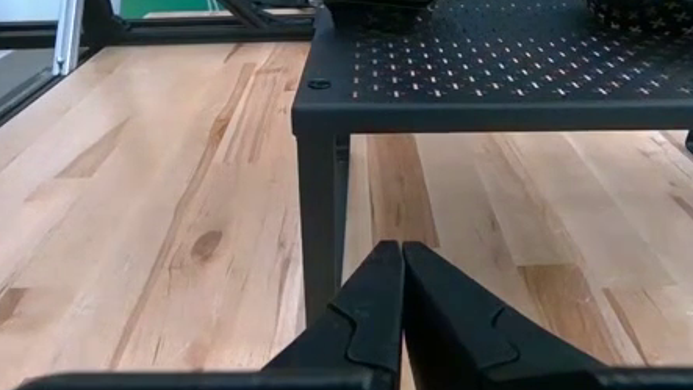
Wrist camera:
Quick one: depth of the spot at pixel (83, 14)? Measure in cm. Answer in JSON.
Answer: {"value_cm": 66.0}
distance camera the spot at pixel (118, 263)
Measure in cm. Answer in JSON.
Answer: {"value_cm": 32.2}
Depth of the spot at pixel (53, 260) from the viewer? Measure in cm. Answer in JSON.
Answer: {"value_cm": 32.4}
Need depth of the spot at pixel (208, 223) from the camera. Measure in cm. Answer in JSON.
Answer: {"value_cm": 35.3}
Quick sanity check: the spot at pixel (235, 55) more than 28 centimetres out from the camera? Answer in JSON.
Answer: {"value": true}
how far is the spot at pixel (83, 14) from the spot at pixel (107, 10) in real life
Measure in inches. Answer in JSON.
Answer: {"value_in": 1.2}
